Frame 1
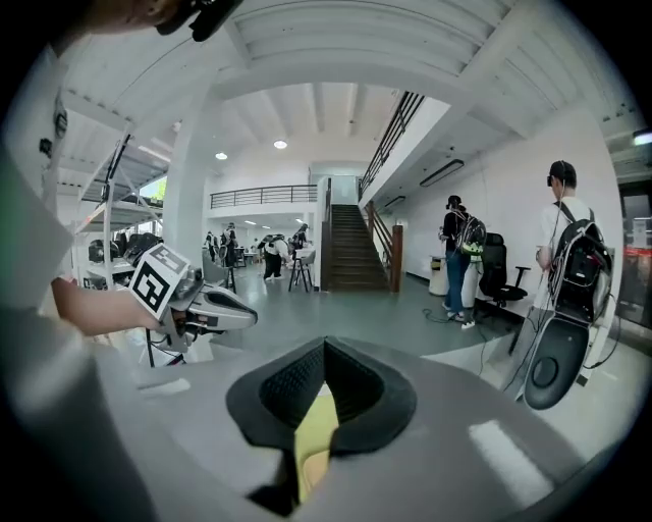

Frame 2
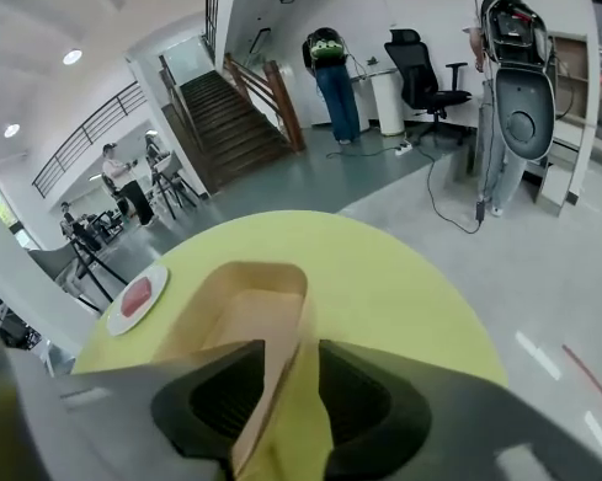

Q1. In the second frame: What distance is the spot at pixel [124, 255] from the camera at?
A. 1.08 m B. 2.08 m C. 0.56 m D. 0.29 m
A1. B. 2.08 m

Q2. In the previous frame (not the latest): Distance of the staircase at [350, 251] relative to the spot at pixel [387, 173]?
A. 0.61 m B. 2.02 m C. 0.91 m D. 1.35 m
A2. B. 2.02 m

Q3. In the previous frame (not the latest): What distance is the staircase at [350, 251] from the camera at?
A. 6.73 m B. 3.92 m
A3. B. 3.92 m

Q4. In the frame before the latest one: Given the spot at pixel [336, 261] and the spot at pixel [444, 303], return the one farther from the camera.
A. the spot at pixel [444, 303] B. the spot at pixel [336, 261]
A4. B. the spot at pixel [336, 261]

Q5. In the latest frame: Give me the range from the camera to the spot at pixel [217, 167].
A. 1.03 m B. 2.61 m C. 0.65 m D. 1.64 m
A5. B. 2.61 m

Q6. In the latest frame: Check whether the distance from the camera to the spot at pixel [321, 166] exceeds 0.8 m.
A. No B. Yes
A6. B. Yes

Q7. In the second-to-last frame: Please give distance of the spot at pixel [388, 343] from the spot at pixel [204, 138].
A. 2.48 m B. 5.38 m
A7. A. 2.48 m

